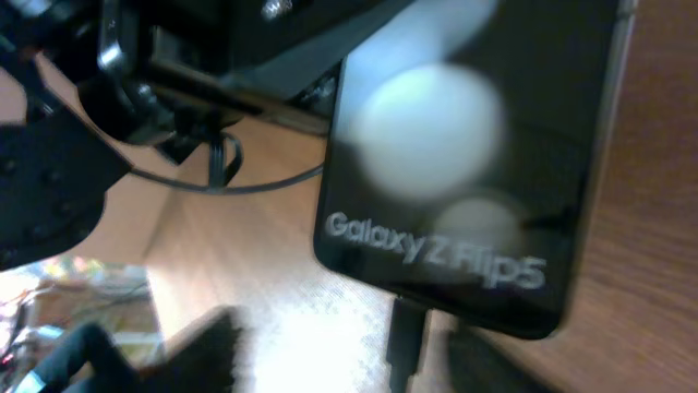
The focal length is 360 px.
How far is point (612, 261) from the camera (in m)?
0.170
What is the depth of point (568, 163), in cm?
7.3
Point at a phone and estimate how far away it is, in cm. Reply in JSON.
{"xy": [473, 119], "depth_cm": 8.4}
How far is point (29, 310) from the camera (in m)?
1.641
